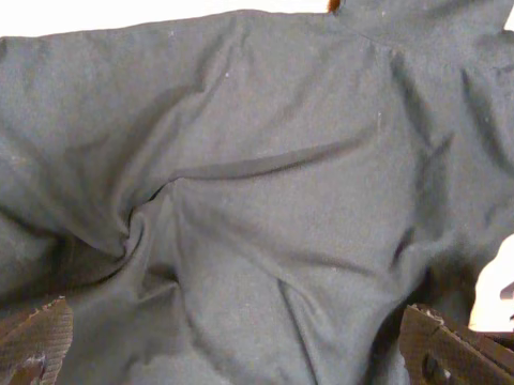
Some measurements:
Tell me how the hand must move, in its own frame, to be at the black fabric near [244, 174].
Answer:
Right 0.6 cm, then down 4.0 cm, then forward 19.2 cm
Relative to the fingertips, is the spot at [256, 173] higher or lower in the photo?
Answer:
Higher
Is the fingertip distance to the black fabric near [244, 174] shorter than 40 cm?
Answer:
Yes
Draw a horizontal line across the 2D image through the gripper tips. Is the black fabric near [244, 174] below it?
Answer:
No
